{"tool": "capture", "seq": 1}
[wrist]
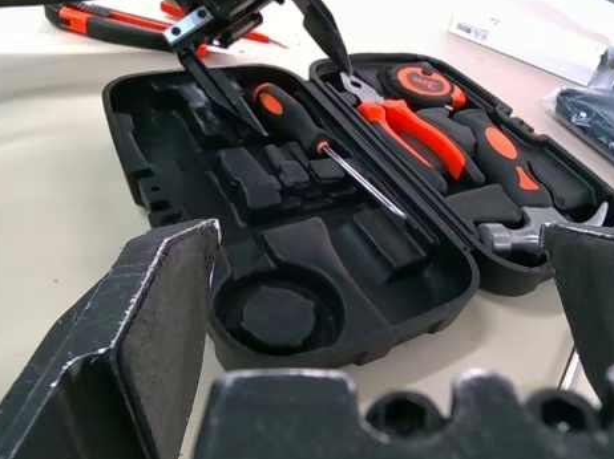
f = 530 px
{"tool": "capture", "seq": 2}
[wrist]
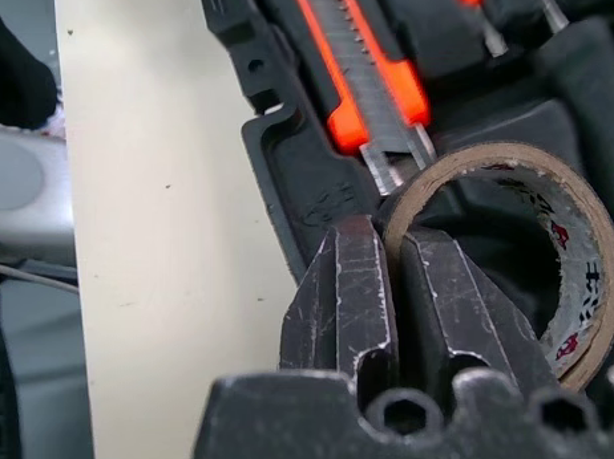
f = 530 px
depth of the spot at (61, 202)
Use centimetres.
39.0 centimetres
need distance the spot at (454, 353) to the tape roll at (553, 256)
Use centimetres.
6.6 centimetres
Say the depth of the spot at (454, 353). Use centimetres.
6.0 centimetres
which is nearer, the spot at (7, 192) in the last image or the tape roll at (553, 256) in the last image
the tape roll at (553, 256) in the last image
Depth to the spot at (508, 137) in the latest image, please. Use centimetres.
13.1 centimetres
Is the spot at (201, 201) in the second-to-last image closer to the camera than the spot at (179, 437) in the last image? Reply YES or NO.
NO
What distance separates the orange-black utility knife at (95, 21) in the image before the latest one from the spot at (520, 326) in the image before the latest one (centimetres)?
39.2 centimetres
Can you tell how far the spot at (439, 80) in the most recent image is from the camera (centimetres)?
14.7 centimetres
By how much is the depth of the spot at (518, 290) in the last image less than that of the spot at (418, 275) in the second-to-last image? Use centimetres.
16.4 centimetres
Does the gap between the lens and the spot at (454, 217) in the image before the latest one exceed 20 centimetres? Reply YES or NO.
YES
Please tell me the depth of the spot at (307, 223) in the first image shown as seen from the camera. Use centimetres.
27.3 centimetres
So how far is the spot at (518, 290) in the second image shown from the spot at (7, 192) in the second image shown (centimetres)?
35.2 centimetres
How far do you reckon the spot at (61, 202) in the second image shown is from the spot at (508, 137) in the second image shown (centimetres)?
34.4 centimetres
